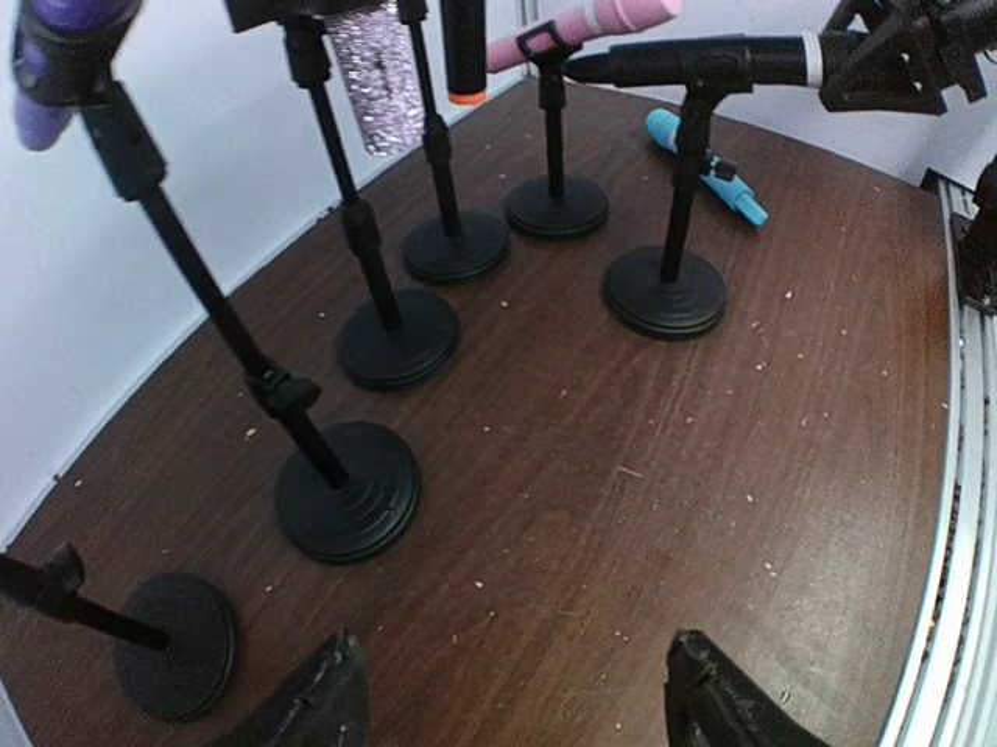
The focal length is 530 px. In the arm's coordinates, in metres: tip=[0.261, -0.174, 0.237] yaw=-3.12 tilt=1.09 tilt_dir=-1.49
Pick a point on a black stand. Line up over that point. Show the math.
Black stand: at (399, 338)
Going straight down, the gripper lands at: (554, 712)
Gap right in the image ≈ -0.120 m
Gap up in the image ≈ 0.282 m
Image right, in the arm's axes = (cos(yaw), sin(yaw)) = (cos(-3.12), sin(-3.12)) = (-1.000, -0.022)
Image up, in the arm's axes = (-sin(yaw), cos(yaw)) = (0.022, -1.000)
Move = gap right × image right + gap up × image up = -0.120 × (-1.000, -0.022) + 0.282 × (0.022, -1.000) = (0.126, -0.279) m
Goal = tip + move = (0.261, -0.174) + (0.126, -0.279) = (0.387, -0.453) m
Length of the move = √(0.126² + (-0.279)²) = 0.306 m
Lined up to begin with (within 0.02 m)? 0.306 ≥ 0.02, so no
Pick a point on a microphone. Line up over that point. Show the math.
Microphone: at (597, 19)
Going straight down, the gripper lands at: (554, 712)
Gap right in the image ≈ 0.062 m
Gap up in the image ≈ 0.420 m
Image right, in the arm's axes = (cos(yaw), sin(yaw)) = (cos(-3.12), sin(-3.12)) = (-1.000, -0.022)
Image up, in the arm's axes = (-sin(yaw), cos(yaw)) = (0.022, -1.000)
Move = gap right × image right + gap up × image up = 0.062 × (-1.000, -0.022) + 0.420 × (0.022, -1.000) = (-0.053, -0.421) m
Goal = tip + move = (0.261, -0.174) + (-0.053, -0.421) = (0.208, -0.595) m
Length of the move = √((-0.053)² + (-0.421)²) = 0.424 m
Lined up to begin with (within 0.02 m)? 0.424 ≥ 0.02, so no
